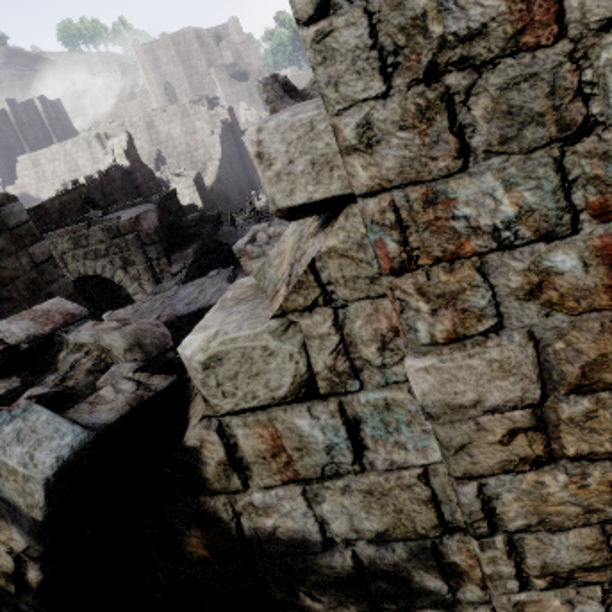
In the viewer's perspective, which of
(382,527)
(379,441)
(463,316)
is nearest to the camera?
(463,316)

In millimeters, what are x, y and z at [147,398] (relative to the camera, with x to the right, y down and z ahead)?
(-877, 493, 3463)

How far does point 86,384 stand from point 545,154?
2.98 meters

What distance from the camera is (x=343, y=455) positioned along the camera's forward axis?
3102 millimetres

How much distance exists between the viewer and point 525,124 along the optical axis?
182cm

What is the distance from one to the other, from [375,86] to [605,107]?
0.77m

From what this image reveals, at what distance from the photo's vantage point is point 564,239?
197 cm

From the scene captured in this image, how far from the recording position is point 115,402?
3.39m

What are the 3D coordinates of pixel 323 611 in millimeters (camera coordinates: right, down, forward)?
(131, 1731, 3645)

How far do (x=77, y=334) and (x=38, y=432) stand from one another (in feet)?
3.73

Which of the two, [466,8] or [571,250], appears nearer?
[466,8]

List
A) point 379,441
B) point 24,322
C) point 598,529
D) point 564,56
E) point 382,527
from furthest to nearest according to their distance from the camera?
point 24,322, point 382,527, point 379,441, point 598,529, point 564,56

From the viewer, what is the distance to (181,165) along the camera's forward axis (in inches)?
1697

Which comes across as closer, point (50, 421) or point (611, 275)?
point (611, 275)

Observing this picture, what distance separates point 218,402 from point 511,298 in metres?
1.63

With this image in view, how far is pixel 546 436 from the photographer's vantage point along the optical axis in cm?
236

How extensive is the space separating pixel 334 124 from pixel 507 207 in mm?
697

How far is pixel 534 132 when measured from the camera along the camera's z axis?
71.9 inches

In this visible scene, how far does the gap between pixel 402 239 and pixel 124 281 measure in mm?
18027

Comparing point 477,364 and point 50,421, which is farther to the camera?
point 50,421

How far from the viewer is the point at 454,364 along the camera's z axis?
2.29 metres

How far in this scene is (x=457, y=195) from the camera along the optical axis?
199 cm

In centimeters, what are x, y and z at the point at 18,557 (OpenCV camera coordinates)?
(-138, 119, 320)
